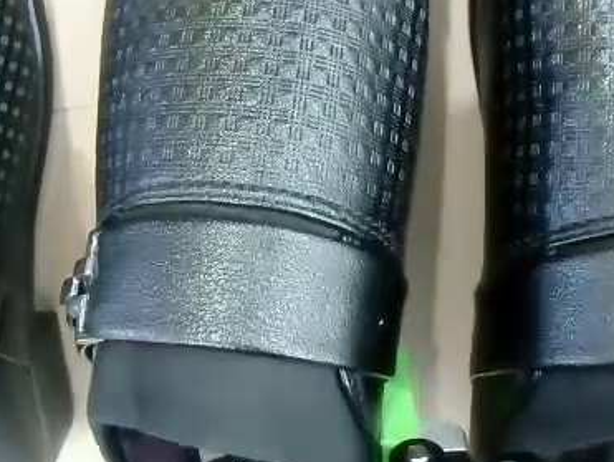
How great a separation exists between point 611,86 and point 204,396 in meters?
0.097

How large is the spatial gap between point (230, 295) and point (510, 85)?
7.9cm

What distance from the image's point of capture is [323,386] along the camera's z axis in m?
0.099

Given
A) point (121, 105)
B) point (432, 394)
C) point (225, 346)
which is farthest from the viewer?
point (432, 394)

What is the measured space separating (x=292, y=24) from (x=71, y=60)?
9.9 cm

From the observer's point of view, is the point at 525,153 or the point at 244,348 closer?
the point at 244,348

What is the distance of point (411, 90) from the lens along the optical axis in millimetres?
123

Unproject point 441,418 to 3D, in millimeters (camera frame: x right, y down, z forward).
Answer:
(50, 71, 217)

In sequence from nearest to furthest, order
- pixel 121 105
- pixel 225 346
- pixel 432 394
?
1. pixel 225 346
2. pixel 121 105
3. pixel 432 394

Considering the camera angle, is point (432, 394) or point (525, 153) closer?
point (525, 153)

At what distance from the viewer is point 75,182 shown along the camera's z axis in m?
0.195

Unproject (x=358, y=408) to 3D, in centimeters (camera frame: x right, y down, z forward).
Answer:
(0.9, 3.2, 10.4)

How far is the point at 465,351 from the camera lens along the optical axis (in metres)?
0.206

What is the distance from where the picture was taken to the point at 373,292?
107mm

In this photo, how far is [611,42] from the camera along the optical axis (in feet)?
0.359

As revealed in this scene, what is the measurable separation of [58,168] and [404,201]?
0.425 ft

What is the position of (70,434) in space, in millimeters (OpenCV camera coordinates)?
(-107, 90, 244)

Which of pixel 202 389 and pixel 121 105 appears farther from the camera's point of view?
pixel 121 105

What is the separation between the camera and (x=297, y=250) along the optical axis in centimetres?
10.4

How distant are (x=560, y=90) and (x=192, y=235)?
0.080 metres

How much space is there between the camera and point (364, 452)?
10.3 cm

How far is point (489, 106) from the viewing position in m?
0.142
